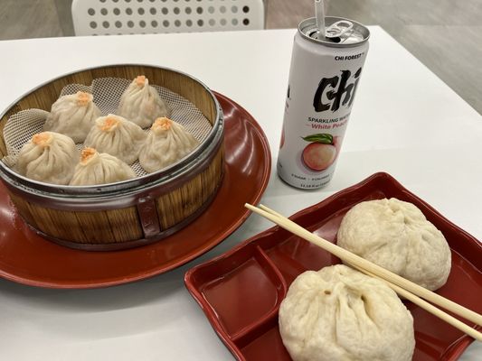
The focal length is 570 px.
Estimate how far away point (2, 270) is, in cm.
42.3
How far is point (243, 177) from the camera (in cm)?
51.6
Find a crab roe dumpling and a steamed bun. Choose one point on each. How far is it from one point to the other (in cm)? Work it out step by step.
Crab roe dumpling: at (99, 169), depth ≈ 45.0 cm
Steamed bun: at (397, 240), depth ≈ 42.8 cm
Gap across the image ≈ 23.3 cm
Depth gap = 45.0 - 42.8 = 2.2 cm
Total distance = √(gap across the image² + depth gap²) = √(23.3² + 2.2²) = 23.4 cm
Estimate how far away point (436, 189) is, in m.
0.536
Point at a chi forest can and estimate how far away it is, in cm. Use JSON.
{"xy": [320, 99], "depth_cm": 46.1}
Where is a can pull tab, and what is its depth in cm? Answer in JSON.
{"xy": [338, 29], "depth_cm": 45.6}
